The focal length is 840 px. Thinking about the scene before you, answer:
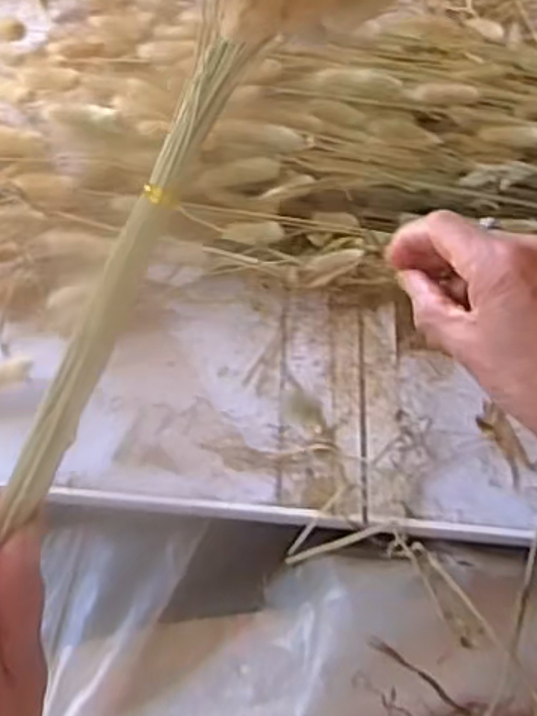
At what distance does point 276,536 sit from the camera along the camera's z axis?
0.538m

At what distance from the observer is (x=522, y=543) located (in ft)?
1.668

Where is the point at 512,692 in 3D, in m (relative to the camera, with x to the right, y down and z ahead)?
(0.120, 0.162, 0.475)

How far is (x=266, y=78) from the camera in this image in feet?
1.773

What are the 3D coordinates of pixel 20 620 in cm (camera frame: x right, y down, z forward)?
(-9.3, 9.4, 32.5)

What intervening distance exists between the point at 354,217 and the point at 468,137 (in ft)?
0.296

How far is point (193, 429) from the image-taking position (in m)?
0.520

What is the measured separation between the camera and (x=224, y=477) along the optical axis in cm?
51.0

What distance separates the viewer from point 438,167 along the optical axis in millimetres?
527

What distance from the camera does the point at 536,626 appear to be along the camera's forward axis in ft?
1.610

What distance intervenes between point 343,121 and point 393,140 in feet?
0.119

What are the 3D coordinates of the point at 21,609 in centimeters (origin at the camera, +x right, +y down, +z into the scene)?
(-9.2, 9.1, 32.6)

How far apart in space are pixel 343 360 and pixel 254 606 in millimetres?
153

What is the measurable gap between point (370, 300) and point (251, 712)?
0.250m

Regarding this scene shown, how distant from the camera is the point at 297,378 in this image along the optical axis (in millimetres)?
540

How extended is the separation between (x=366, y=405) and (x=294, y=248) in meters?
0.117

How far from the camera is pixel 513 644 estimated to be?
483 millimetres

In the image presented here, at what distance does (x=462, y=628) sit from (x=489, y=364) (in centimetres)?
16.1
